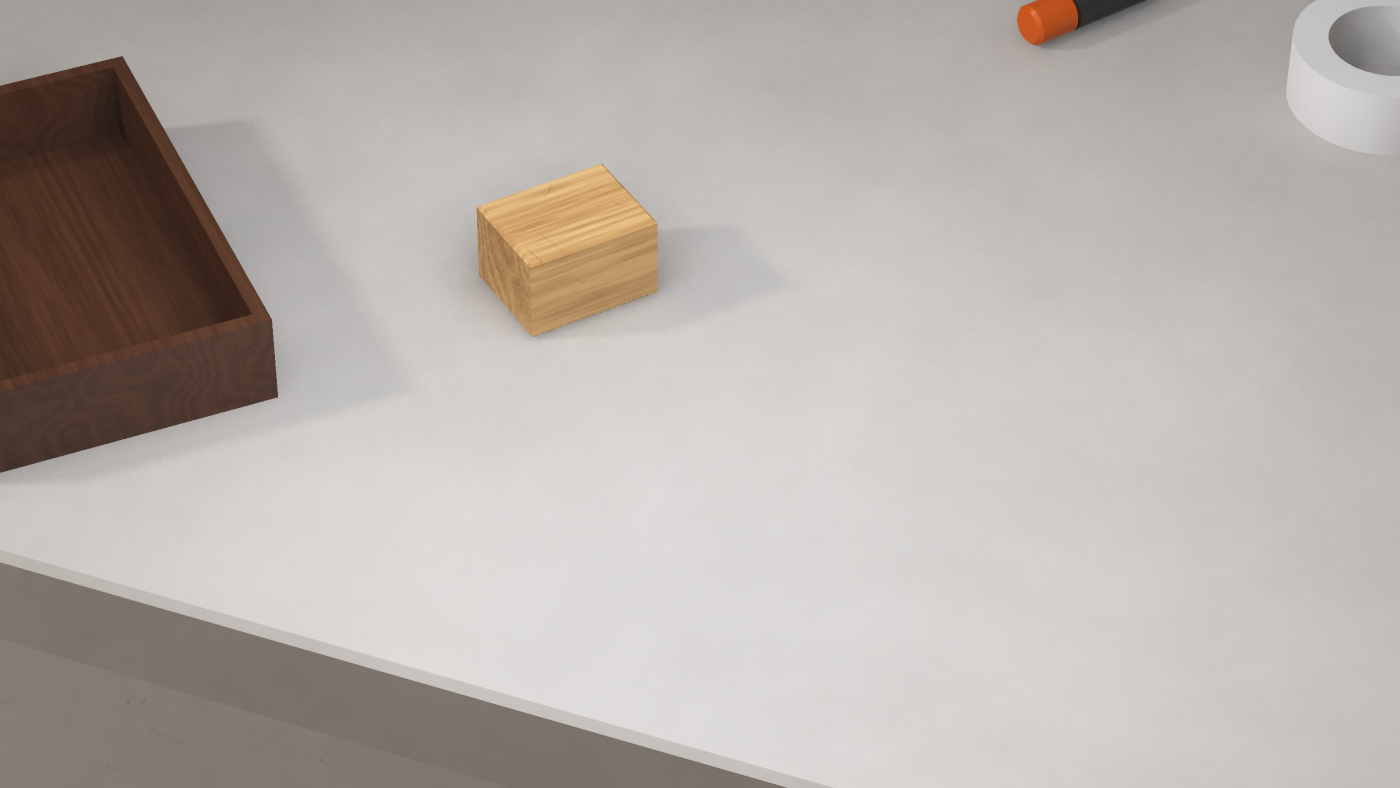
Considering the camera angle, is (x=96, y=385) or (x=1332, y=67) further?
(x=1332, y=67)

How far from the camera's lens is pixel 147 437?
1.014 meters

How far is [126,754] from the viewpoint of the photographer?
77.23 inches

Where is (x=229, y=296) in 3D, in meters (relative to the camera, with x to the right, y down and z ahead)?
(-0.116, -0.024, 1.030)

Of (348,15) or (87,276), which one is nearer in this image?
(87,276)

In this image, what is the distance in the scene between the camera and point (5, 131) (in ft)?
3.565

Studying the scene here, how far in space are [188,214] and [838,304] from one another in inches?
6.48

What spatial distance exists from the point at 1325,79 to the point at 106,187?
0.319 meters

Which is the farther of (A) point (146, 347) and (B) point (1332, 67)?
(B) point (1332, 67)

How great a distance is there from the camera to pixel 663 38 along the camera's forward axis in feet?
3.745

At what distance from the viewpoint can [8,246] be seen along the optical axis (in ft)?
3.496

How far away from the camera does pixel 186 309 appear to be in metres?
1.047

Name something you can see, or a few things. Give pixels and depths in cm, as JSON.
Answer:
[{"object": "block", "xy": [567, 249], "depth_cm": 103.3}]

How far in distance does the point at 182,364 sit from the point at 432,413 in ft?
0.204

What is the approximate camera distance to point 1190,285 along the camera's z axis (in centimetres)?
106.1

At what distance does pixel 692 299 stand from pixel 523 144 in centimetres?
7.8

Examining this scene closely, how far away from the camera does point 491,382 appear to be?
103.1cm

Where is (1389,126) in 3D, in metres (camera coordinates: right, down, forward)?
(0.181, -0.070, 1.097)
